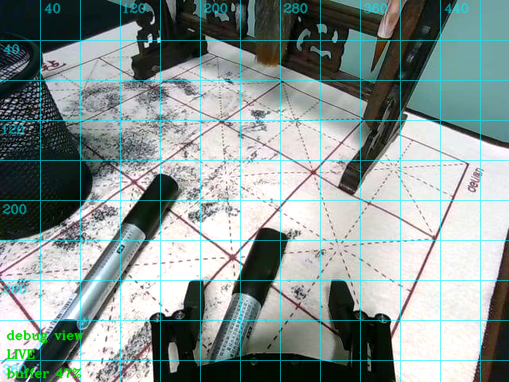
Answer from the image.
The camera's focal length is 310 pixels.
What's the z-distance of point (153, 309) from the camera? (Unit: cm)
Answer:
17.4
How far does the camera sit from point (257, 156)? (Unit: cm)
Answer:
26.0
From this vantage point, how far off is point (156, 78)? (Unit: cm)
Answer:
33.8
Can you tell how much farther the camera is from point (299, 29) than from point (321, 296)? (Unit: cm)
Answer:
5.7
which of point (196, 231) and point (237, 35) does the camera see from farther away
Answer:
point (237, 35)
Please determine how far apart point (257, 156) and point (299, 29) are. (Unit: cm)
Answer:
10.3
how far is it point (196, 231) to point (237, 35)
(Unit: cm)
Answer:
18.0
